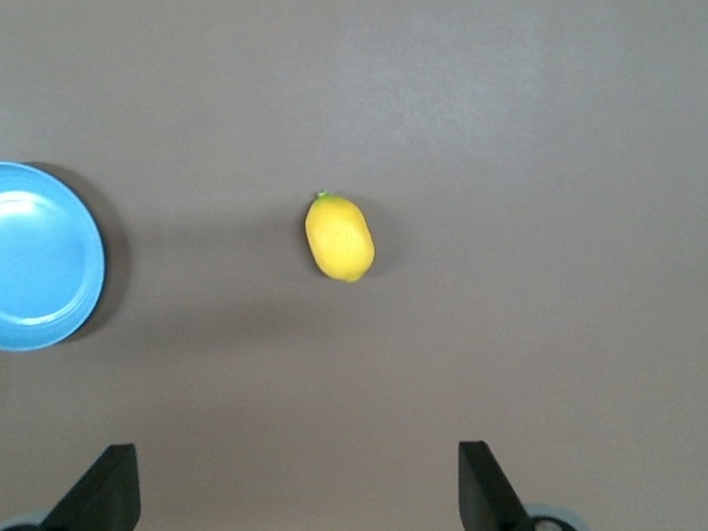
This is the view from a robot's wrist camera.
**Give the pixel coordinates of a lemon. If something is missing from the image, reply missing.**
[339, 238]

**Determine whether the spot at pixel [552, 454] is positioned at a distance of less than 400 mm from the camera.**
No.

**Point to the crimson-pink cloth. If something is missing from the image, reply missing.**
missing

**Find the blue plate. Give the pixel, then the depth in mm. If something is missing from the image, reply missing.**
[9, 255], 565 mm

